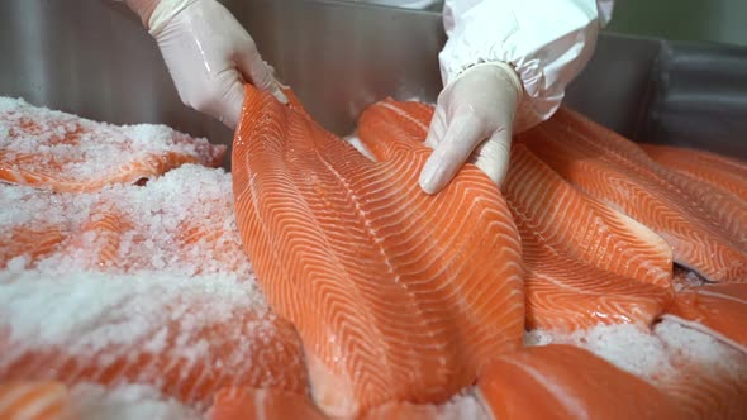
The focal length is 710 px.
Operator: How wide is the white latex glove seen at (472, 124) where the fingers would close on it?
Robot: 9.3cm
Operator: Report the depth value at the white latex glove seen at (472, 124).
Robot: 76.9cm
